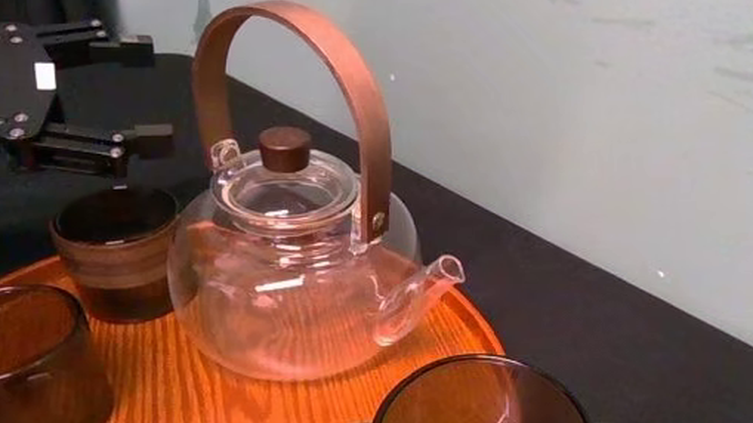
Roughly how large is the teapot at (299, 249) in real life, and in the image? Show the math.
Physical size: about 18.6 cm
Endpoints: (200, 38), (354, 365)
Size in pixels = sqrt((354 - 200)^2 + (365 - 38)^2) = 361 px
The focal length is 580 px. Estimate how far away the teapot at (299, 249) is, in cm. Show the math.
Distance = focal length * physical size / size in pixels = 580 * 18.6 / 361 = 29.9 cm
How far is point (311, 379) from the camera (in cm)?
31.5
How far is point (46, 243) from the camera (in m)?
0.417
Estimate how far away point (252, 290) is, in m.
0.293
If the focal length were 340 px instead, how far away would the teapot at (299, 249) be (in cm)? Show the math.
Distance = focal length * physical size / size in pixels = 340 * 18.6 / 361 = 17.5 cm
